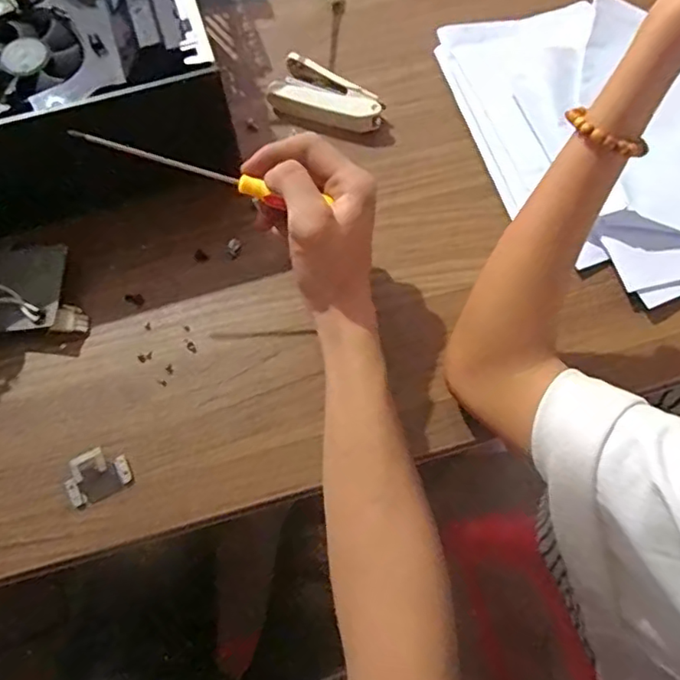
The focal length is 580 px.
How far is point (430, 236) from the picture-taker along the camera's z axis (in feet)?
1.453

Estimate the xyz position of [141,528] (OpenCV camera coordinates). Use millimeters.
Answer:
(-127, 120, 371)

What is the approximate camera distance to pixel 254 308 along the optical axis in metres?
0.421

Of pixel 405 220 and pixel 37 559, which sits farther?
pixel 405 220

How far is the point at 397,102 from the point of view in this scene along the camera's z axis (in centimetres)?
48.3

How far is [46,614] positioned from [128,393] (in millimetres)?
272

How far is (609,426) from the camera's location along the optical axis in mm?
293

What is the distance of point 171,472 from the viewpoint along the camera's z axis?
0.385 meters

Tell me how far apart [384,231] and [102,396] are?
23.4cm

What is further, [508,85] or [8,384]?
[508,85]

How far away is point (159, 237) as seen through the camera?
43.5 centimetres

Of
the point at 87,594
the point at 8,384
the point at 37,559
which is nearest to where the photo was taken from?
the point at 37,559

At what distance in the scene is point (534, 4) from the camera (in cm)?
52.2

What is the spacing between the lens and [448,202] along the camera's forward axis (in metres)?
0.454

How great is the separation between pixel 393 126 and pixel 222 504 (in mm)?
314

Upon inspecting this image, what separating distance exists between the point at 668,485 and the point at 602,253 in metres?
0.206

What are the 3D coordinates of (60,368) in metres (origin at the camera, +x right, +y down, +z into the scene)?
(-0.196, 0.020, 0.410)

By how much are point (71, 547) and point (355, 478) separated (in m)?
0.190

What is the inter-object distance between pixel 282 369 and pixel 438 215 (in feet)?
0.557

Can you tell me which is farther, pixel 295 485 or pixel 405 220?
pixel 405 220

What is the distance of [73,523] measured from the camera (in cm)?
37.4

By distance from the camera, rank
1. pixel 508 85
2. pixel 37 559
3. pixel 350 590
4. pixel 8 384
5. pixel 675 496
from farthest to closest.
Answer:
pixel 508 85
pixel 8 384
pixel 37 559
pixel 350 590
pixel 675 496

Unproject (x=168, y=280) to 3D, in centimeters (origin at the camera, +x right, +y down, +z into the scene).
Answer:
(-12.7, -4.4, 43.2)
